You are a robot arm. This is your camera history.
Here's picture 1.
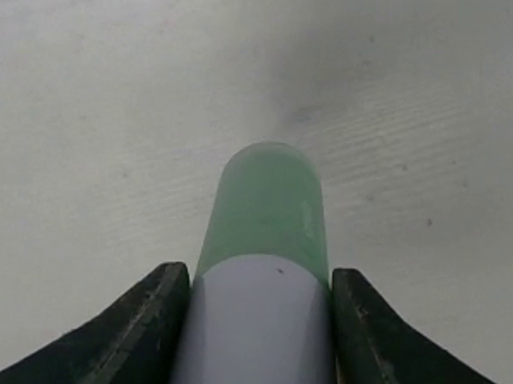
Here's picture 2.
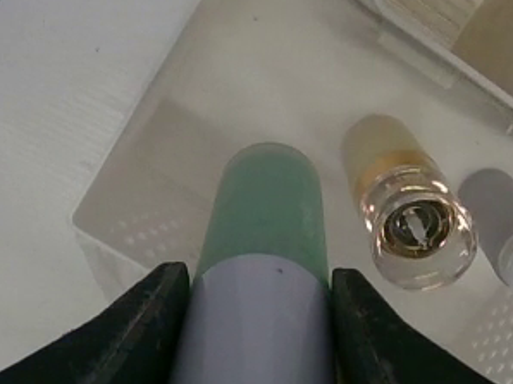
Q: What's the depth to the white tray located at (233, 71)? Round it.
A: 32 cm
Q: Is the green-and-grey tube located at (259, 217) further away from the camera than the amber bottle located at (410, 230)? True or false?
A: false
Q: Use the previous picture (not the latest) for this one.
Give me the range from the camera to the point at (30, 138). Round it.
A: 26 cm
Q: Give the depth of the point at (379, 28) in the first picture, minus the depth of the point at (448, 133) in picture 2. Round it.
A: -9 cm
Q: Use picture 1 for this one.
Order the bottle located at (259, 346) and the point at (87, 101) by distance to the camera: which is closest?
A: the bottle located at (259, 346)
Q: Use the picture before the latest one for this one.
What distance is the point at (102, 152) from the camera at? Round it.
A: 26 cm
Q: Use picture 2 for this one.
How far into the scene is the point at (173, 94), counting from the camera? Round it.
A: 32 cm
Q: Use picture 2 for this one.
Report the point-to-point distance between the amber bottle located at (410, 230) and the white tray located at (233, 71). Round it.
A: 13 cm
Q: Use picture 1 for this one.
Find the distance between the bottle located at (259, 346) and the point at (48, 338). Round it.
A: 21 cm
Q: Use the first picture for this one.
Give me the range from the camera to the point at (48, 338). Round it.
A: 29 cm
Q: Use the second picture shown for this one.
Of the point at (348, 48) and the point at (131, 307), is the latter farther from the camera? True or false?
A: false
